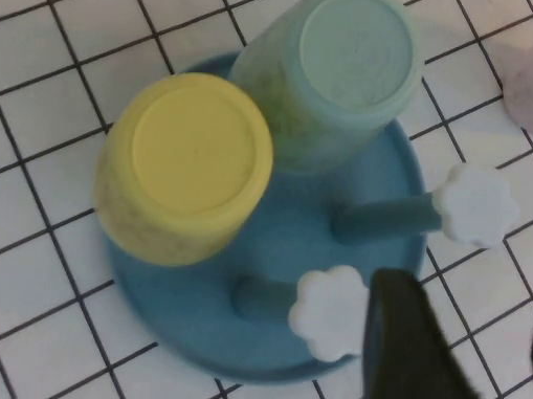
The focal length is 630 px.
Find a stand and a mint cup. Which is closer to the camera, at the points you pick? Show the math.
Stand: at (387, 173), depth ≈ 38.6 cm
Mint cup: at (340, 74), depth ≈ 23.5 cm
Compare the depths: 23.5 < 38.6
Answer: mint cup
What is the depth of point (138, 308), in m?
0.346
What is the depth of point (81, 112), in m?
0.371
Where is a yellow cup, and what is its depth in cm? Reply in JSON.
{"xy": [189, 159], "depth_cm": 22.6}
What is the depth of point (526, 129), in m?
0.409
